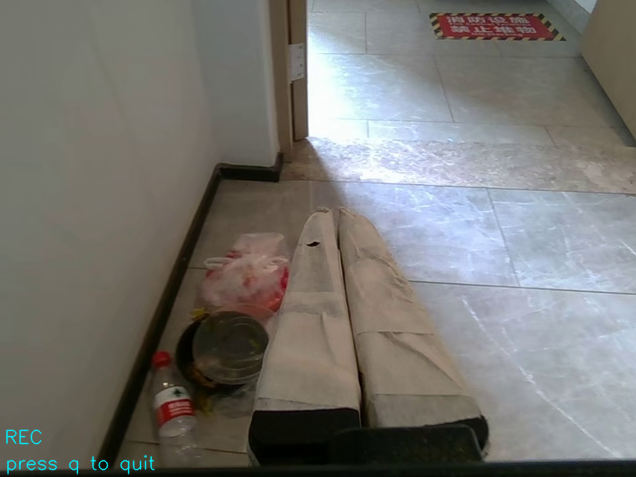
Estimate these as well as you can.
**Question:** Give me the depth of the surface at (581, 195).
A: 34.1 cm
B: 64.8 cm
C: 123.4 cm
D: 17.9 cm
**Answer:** C

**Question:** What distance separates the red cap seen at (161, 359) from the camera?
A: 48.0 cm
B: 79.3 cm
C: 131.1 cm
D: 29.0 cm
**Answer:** B

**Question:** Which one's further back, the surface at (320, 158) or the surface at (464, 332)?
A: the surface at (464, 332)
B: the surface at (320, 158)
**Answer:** B

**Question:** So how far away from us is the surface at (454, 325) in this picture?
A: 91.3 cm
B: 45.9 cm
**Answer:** A

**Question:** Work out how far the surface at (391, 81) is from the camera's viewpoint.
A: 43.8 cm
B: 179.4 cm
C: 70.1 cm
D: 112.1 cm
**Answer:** B

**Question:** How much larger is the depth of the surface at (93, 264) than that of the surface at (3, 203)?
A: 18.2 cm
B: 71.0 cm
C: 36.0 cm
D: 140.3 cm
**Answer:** A

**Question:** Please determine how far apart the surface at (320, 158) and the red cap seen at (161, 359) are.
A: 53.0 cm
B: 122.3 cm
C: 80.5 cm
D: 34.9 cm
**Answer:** C

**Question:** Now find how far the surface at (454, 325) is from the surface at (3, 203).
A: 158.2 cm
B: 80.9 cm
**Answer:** B

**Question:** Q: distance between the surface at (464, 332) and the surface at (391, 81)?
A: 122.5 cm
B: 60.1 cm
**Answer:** A

